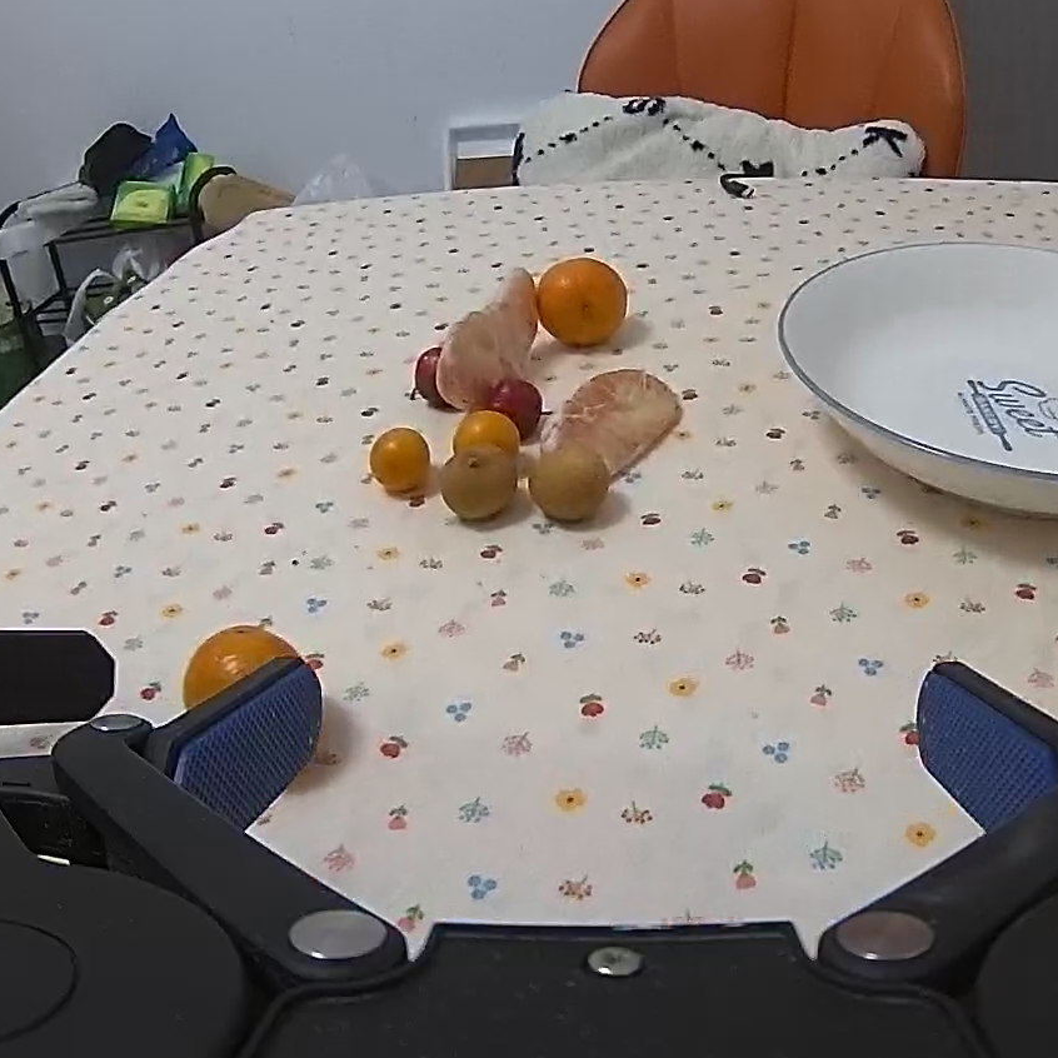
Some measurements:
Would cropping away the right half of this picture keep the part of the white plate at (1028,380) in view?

No

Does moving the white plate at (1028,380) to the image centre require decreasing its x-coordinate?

Yes

